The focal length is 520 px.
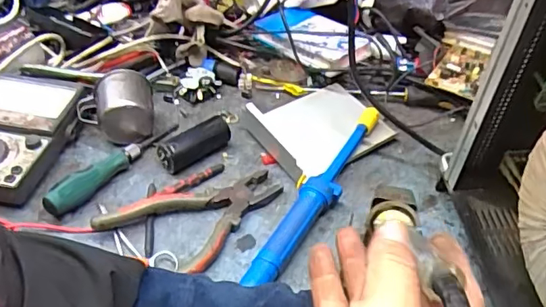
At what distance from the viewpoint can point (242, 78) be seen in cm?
73.2

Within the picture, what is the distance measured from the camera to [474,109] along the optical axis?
49.7cm

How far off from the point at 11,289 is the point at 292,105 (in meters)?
0.476

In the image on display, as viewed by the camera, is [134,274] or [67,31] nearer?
[134,274]

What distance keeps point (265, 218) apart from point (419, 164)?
8.17 inches

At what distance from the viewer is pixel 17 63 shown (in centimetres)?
67.6

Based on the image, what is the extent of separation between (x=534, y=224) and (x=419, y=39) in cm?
41.1

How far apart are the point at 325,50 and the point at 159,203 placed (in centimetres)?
33.1

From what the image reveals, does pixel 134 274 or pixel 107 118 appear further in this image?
pixel 107 118

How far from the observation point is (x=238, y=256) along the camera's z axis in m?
0.521

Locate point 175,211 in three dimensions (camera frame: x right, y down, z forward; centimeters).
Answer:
(-10.3, 6.1, 55.3)

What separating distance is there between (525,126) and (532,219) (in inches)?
4.63

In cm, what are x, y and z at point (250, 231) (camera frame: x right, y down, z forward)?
(-2.4, 8.1, 54.5)

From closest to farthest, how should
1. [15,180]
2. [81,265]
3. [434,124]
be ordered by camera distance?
[81,265]
[15,180]
[434,124]

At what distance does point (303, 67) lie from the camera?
0.727 m

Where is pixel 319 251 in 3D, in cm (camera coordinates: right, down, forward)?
(2.8, 5.9, 31.7)

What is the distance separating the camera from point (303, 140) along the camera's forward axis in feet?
2.279

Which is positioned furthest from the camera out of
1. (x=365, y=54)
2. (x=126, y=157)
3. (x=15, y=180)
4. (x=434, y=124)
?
(x=365, y=54)

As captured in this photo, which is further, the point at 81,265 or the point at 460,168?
the point at 460,168

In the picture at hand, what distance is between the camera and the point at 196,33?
2.354 ft

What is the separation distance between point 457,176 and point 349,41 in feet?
0.857

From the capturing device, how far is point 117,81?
620 mm

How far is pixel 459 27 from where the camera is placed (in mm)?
746
